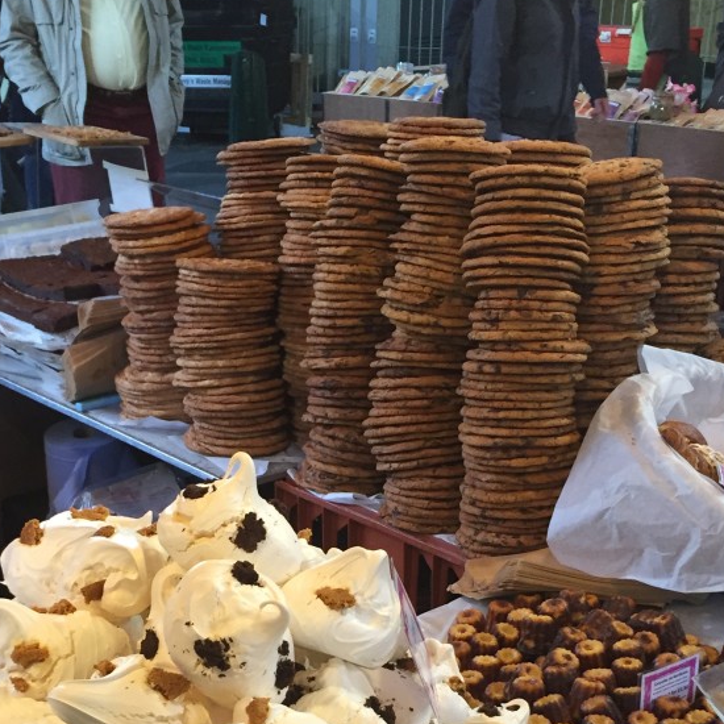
Question: What's the z-distance of the red plastic crate near (373, 532) from the camera?
[A] 1.84m [B] 0.91m
Answer: [A]

Question: What's the z-distance of the plastic container near (13, 224) from the camera?
[A] 2.47m [B] 1.44m
Answer: [A]

Question: What's the z-distance of the stack of cookie near (425, 335) from the camera?
[A] 3.34m [B] 0.90m [C] 1.73m [D] 6.42m
Answer: [C]

Question: What's the z-distance of the spot at pixel (586, 510) from the camera?
[A] 0.81m [B] 0.40m [C] 3.43m [D] 1.67m
Answer: [D]

